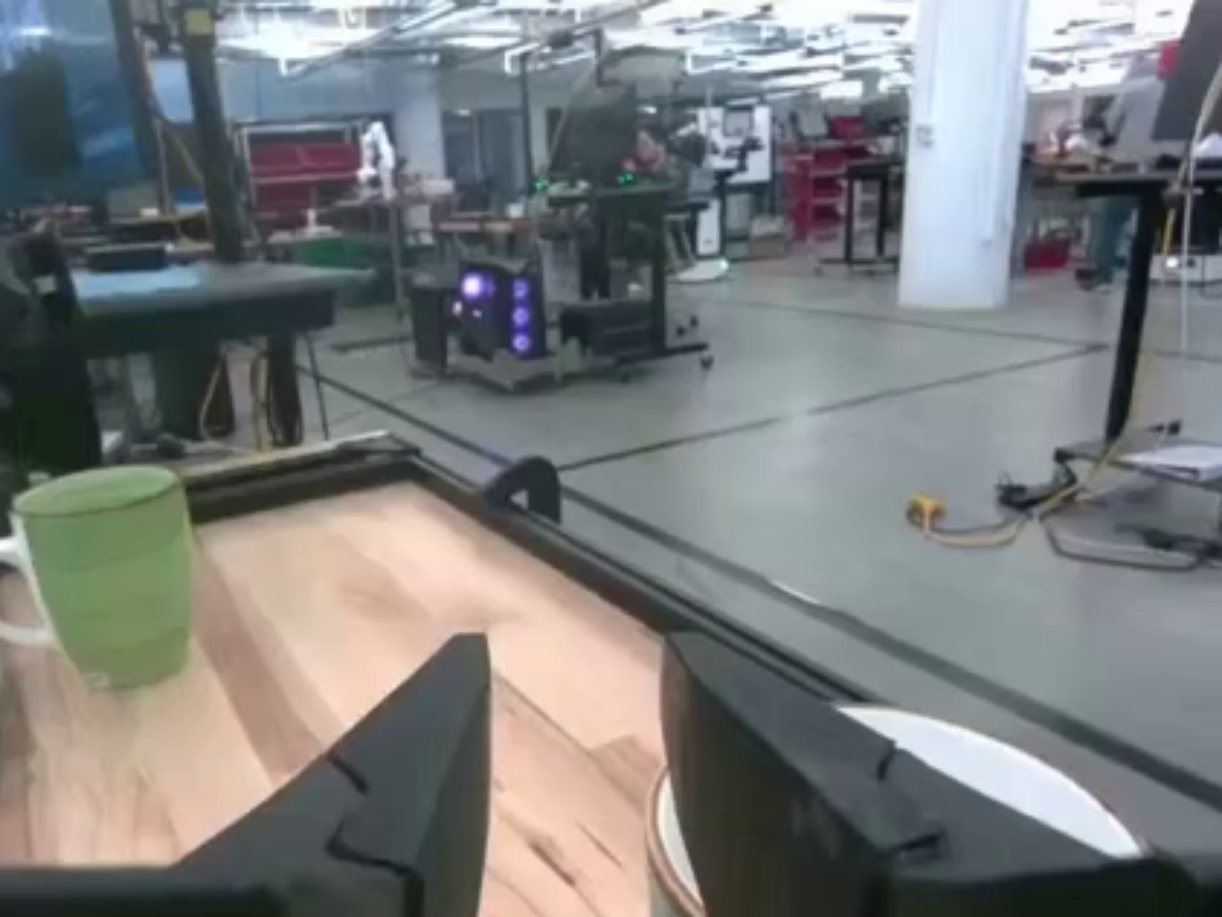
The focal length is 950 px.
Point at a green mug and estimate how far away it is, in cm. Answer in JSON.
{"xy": [97, 547], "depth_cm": 46.8}
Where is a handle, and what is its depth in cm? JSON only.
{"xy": [1, 552], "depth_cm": 48.2}
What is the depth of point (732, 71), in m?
5.800
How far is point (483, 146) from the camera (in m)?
5.424
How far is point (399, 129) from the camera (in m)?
5.560
